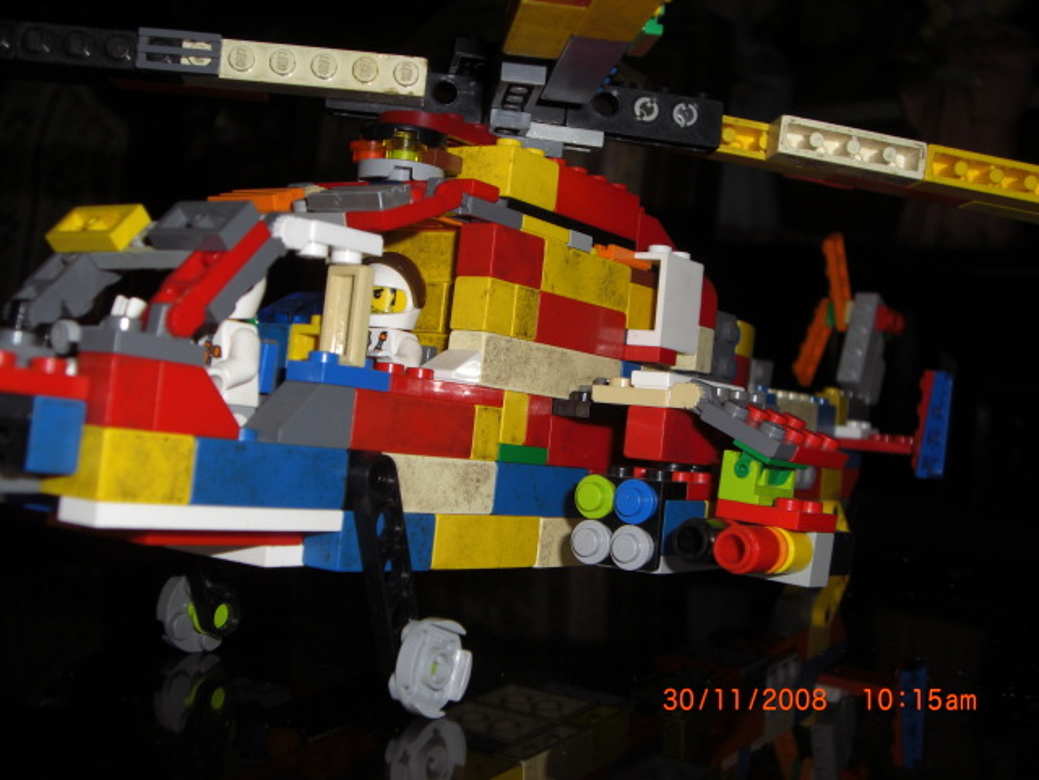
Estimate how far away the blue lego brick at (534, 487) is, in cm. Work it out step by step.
Edges: (496, 466), (587, 473)
Real size ≈ 1.7 cm
Size in the image = √((587 − 496)² + (473 − 466)²) = 91 px
Focal length ≈ 1410 px
Distance = focal length × real size ÷ size in the image = 1410 × 1.7 ÷ 91 = 26.3 cm
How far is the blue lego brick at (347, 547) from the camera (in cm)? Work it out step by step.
Edges: (303, 542), (433, 545)
Real size ≈ 2.2 cm
Size in the image = √((433 − 303)² + (545 − 542)²) = 130 px
Distance = focal length × real size ÷ size in the image = 1410 × 2.2 ÷ 130 = 23.9 cm
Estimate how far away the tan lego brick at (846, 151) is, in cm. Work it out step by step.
Edges: (769, 136), (926, 158)
Real size ≈ 3.4 cm
Size in the image = √((926 − 769)² + (158 − 136)²) = 159 px
Distance = focal length × real size ÷ size in the image = 1410 × 3.4 ÷ 159 = 30.2 cm
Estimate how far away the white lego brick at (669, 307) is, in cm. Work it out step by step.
Edges: (664, 245), (664, 349)
Real size ≈ 2.2 cm
Size in the image = 349 − 245 = 104 px
Distance = focal length × real size ÷ size in the image = 1410 × 2.2 ÷ 104 = 29.8 cm
